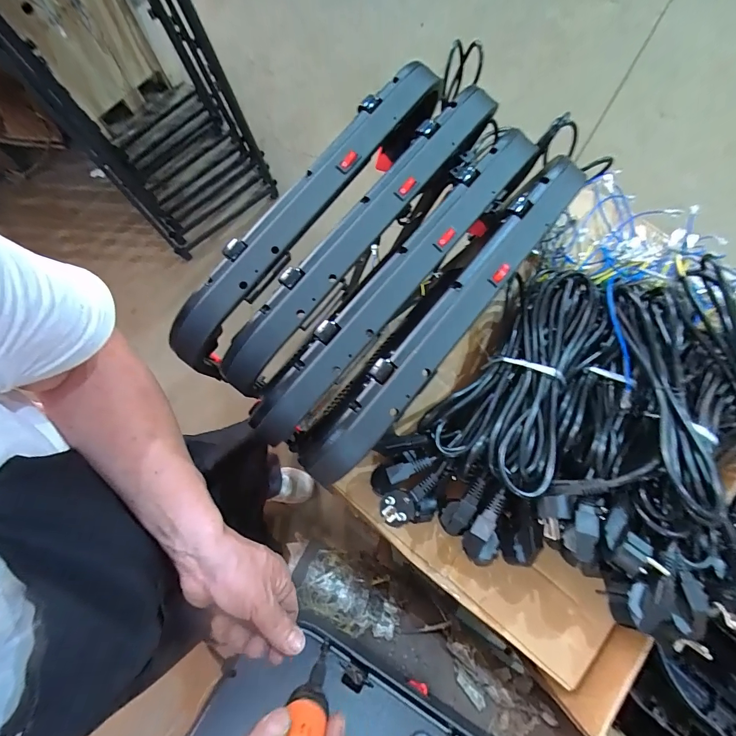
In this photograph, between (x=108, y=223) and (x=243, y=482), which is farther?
(x=108, y=223)

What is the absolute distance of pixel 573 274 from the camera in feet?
1.384

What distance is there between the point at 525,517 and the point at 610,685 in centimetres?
18.5

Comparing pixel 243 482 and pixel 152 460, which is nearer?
pixel 152 460

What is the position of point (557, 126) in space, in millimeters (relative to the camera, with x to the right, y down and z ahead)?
(259, -331, 513)

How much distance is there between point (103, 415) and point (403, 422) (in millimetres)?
316

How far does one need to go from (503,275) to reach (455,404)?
0.483ft

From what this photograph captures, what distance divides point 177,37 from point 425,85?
63.18 inches

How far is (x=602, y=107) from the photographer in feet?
4.624

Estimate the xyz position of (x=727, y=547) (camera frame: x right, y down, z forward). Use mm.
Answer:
(330, 164, 350)

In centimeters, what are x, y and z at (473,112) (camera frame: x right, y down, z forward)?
(11.6, -28.1, 41.3)

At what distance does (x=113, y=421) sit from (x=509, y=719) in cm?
55.5

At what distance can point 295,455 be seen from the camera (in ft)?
4.254

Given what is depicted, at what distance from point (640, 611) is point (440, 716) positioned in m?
0.257

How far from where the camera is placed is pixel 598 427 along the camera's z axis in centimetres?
39.5

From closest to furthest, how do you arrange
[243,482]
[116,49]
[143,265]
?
[243,482]
[143,265]
[116,49]

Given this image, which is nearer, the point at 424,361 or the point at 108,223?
the point at 424,361

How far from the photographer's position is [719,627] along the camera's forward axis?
0.461 m

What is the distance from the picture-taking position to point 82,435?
354 millimetres

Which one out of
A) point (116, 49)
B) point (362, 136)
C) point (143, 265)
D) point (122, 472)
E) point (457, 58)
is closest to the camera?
point (122, 472)

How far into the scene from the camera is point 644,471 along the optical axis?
13.74 inches

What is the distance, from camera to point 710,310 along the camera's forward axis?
1.565ft

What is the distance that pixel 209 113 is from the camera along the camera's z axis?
1.620 metres
